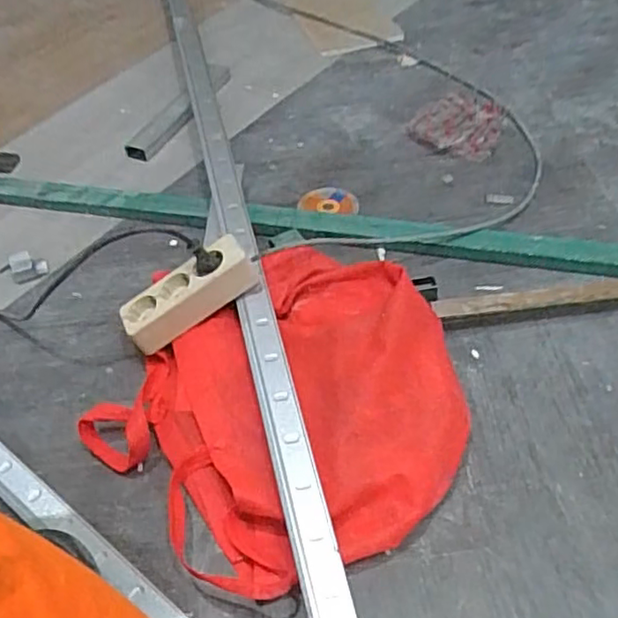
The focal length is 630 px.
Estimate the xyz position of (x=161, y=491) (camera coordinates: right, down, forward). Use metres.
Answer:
(-0.151, 0.189, 0.612)

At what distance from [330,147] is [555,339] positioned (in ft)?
1.54

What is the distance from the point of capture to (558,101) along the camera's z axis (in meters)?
1.08

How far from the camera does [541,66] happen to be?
3.830 feet

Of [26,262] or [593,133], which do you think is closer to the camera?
[26,262]

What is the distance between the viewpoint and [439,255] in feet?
2.69

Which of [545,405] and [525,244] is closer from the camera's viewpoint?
[545,405]

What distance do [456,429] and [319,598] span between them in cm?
20.7

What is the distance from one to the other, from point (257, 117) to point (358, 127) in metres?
0.18

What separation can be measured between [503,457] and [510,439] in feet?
0.08

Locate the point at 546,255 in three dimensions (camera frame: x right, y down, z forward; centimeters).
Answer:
(28.9, -5.6, 80.9)

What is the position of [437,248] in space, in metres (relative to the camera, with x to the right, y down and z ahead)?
(0.159, -0.067, 0.820)

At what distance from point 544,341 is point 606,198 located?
0.963 feet

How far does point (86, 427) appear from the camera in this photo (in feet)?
2.12

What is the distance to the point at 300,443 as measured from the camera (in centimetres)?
57.9

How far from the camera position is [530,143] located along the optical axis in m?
0.98

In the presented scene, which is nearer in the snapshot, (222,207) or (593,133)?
(222,207)

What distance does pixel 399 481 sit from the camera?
55.7 cm

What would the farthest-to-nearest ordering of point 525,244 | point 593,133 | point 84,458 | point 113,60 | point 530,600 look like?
point 113,60
point 593,133
point 525,244
point 84,458
point 530,600

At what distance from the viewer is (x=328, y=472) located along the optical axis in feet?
1.87

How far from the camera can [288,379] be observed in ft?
2.08

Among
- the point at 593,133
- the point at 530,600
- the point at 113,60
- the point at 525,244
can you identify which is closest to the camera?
the point at 530,600

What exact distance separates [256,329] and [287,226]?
22.0cm
